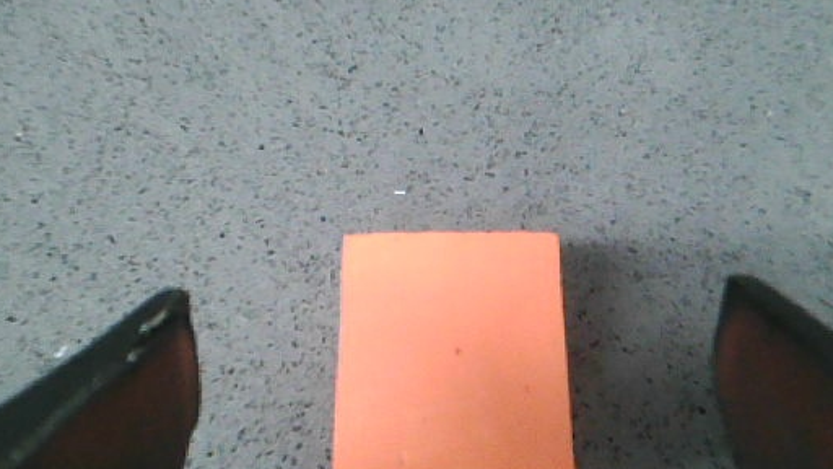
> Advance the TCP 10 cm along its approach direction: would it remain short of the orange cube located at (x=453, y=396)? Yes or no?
No.
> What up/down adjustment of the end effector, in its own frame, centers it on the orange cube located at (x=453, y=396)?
6.2 cm down.
